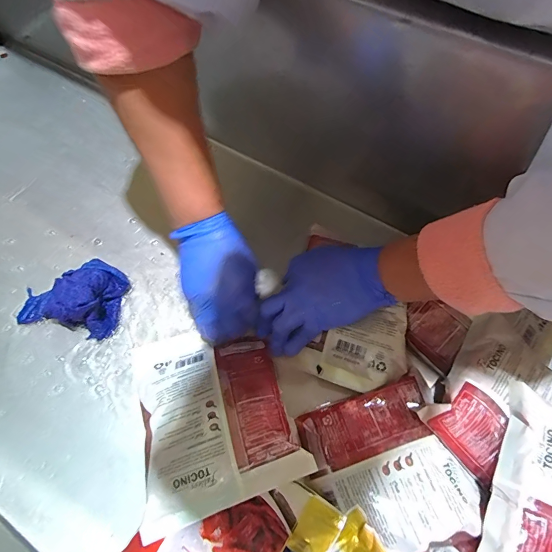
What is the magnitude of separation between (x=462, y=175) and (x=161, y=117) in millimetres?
350

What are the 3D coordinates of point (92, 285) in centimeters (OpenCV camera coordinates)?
(-19.5, 1.0, 37.6)

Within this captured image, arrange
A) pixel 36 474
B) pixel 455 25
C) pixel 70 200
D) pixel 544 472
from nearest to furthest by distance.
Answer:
pixel 455 25
pixel 544 472
pixel 36 474
pixel 70 200

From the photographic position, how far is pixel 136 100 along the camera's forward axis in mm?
270

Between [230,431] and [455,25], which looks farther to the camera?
[230,431]

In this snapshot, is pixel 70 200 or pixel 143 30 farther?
pixel 70 200

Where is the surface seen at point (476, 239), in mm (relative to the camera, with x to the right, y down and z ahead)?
(149, -28, 257)

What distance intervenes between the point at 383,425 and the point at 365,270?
14.3 cm

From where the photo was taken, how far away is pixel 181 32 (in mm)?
256

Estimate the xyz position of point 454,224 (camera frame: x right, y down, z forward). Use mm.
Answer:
(143, -41, 277)

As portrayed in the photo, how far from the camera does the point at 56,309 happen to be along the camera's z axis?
0.370 m

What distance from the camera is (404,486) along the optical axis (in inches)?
11.65

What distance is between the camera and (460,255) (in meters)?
0.261

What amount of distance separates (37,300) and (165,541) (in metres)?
0.288

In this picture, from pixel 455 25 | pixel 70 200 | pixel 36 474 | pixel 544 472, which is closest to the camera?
pixel 455 25

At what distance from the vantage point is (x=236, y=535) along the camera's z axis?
0.948ft

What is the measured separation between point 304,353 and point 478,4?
0.311 meters

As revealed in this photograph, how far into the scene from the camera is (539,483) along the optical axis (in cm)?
27.2

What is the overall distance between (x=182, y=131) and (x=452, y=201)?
1.050 ft

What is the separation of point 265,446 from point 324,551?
9.4 centimetres

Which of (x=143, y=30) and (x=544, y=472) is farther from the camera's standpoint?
(x=544, y=472)

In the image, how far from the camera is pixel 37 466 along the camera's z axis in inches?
13.18

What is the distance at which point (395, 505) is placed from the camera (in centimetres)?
29.1
